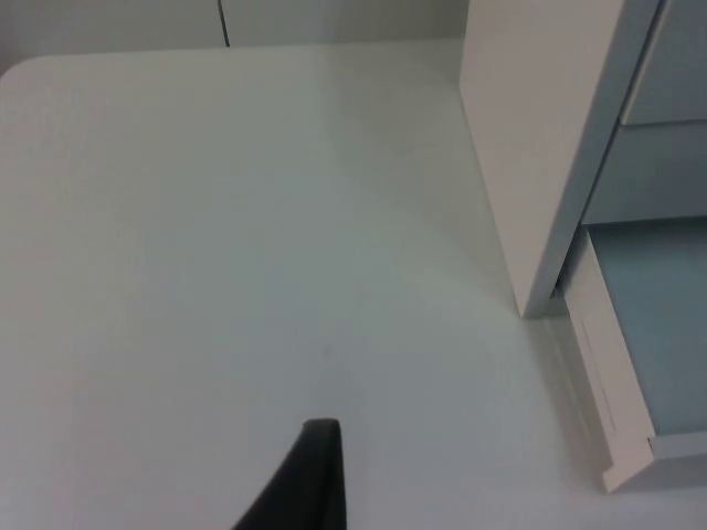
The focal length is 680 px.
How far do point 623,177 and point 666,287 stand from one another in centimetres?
14.1

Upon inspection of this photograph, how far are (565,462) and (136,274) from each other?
31.6 cm

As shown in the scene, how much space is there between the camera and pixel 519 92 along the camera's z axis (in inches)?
16.80

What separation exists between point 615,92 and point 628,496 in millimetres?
229

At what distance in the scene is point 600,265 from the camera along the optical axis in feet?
1.291

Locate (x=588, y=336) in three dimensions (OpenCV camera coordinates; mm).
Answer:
(141, 36, 417)

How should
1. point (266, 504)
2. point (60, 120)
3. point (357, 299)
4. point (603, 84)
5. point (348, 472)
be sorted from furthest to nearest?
point (60, 120) → point (357, 299) → point (348, 472) → point (603, 84) → point (266, 504)

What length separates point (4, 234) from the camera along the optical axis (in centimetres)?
51.4

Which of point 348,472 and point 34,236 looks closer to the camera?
point 348,472

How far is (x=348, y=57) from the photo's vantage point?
2.108 feet

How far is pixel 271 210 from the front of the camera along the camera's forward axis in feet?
1.734

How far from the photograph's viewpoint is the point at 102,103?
0.605 meters

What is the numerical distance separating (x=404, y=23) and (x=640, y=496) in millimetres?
457

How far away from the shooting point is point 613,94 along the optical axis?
1.017ft

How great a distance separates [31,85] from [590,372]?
1.758ft

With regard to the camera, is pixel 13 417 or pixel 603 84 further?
pixel 13 417

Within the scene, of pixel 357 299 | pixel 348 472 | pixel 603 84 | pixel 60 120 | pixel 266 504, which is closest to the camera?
pixel 266 504

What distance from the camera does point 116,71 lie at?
63.1 centimetres

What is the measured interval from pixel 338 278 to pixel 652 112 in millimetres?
239

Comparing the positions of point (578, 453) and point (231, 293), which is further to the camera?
point (231, 293)

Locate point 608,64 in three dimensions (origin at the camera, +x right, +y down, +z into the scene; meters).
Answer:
(0.109, -0.093, 0.298)

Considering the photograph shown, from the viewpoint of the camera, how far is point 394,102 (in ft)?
1.985

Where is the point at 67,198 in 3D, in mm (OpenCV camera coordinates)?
(-228, -62, 537)
